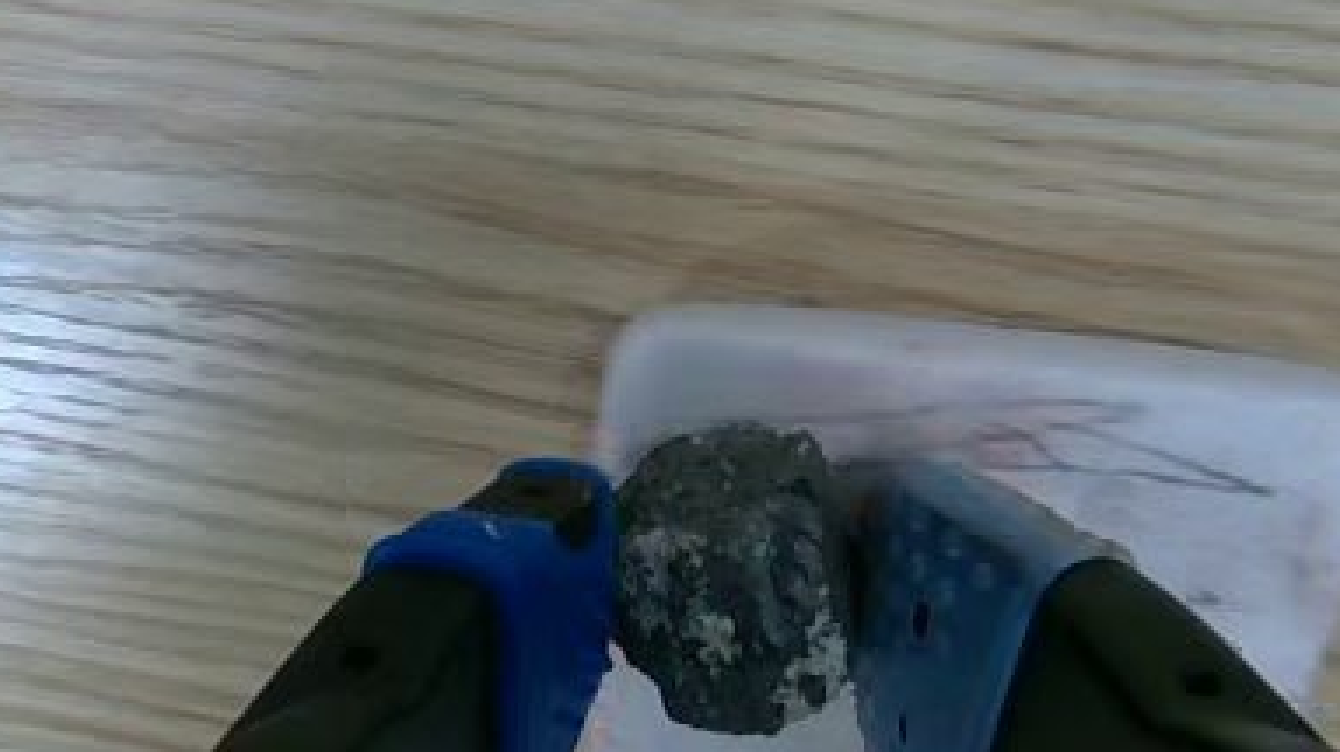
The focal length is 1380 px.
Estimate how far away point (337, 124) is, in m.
0.122
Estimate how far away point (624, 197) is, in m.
0.121
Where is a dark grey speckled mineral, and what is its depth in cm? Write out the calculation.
Pixel: (729, 575)
Edge pixels: (617, 578), (848, 578)
Span in the image = 848 - 617 = 231 px
Physical span ≈ 2.2 cm
Distance = focal length × physical span / span in the image = 1380 × 2.2 / 231 = 13.1 cm
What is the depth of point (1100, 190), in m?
0.113
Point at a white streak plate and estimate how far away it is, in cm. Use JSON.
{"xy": [1201, 515], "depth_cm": 11.8}
